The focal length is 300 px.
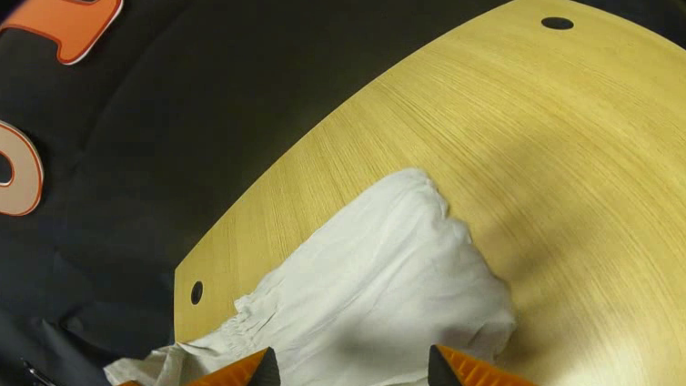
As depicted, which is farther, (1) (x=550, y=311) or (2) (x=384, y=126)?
(2) (x=384, y=126)

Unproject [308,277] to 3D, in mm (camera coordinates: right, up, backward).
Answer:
(-37, -103, -301)

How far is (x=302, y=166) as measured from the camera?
48.4 cm

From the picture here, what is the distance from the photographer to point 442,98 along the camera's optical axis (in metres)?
0.353

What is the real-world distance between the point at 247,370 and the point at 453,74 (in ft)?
1.432

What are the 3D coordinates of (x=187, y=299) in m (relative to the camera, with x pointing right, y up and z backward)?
(-0.352, -0.260, -0.546)

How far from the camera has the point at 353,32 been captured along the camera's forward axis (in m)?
0.388

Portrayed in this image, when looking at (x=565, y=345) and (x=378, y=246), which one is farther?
(x=378, y=246)

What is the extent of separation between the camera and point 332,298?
26.6 centimetres

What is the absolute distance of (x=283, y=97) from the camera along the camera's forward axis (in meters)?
0.450

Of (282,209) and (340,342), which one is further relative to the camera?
(282,209)

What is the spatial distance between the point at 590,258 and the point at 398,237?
164 mm

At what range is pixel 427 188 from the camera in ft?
0.842

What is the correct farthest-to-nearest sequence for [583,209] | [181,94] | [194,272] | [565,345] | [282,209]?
[194,272], [282,209], [181,94], [583,209], [565,345]

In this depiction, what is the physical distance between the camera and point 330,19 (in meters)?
0.358

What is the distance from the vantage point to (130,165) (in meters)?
0.408

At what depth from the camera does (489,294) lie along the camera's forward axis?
0.174 m

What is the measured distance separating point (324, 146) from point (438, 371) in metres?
0.413

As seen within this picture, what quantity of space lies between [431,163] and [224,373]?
29.0cm

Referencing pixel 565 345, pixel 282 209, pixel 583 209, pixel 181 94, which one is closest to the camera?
pixel 565 345

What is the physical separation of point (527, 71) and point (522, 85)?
33mm

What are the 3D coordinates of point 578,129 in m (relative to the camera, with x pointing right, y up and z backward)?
(0.229, 0.081, -0.212)

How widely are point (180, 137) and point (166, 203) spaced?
0.567 feet
